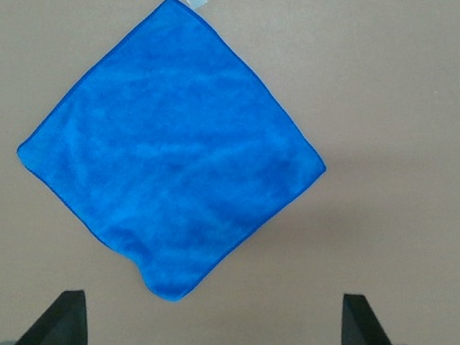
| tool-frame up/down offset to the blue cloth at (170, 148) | 9 mm up |
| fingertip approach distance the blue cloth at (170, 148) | 392 mm |
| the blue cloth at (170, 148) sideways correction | 82 mm left |
